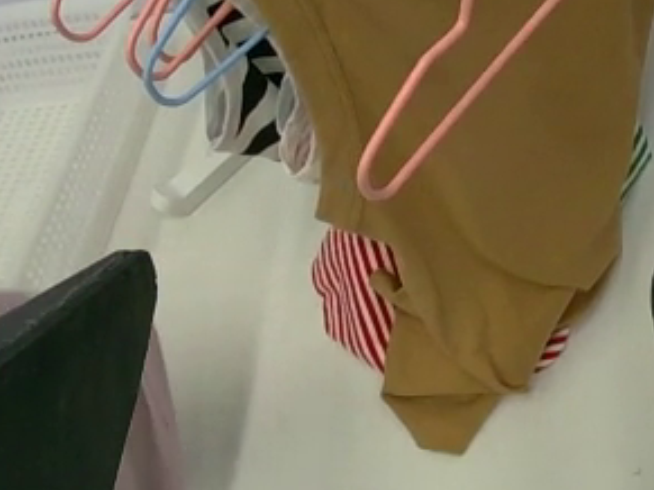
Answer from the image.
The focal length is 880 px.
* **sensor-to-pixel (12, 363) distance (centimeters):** 10.2
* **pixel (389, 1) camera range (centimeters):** 42.7
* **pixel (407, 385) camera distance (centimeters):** 61.0
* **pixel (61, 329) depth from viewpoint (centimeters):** 11.6
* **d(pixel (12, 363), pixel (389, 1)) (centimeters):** 35.7
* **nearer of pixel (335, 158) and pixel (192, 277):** pixel (335, 158)
